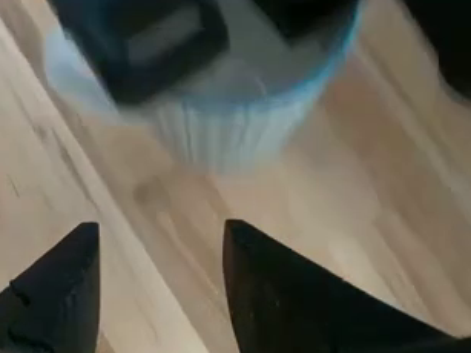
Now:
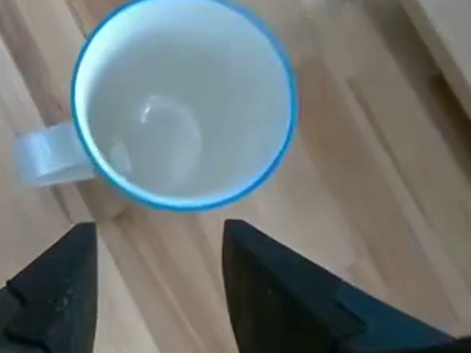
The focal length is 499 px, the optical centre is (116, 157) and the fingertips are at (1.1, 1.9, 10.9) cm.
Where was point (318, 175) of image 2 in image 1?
[334, 132]
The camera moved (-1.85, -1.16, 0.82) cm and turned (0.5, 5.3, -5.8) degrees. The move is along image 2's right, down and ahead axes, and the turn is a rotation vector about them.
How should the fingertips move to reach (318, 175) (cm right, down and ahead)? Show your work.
Same point in image 1: (334, 132)
Lens distortion: small
With the camera's turn undone = (334, 132) rotated by (-0.5, -5.3, 5.8) degrees = (282, 156)
Shift in x = 282 − 318 = -36 px
Pixels from centre = 282 − 116 = 166 px
Depth = (focal length × move right − pixels from centre × move ahead) ÷ shift = (499 × (-1.85) − 166 × 0.82) ÷ (-36) = (-923.15 − 136.12) ÷ (-36) = -1059.27 ÷ (-36) = 29.4 cm
Right of the camera = (x − centre x) × depth ÷ focal length = (318 − 116) × 29.4 ÷ 499 = 11.9 cm
Down from the camera = (y − centre y) × depth ÷ focal length = (175 − 157) × 29.4 ÷ 499 = 1.1 cm
From the fingertips = (right, down, depth) − fingertips = (11.9, 1.1, 29.4) − (1.1, 1.9, 10.9) = (10.8, -0.8, 18.5) cm
Would closing now pinch that exact spot? no
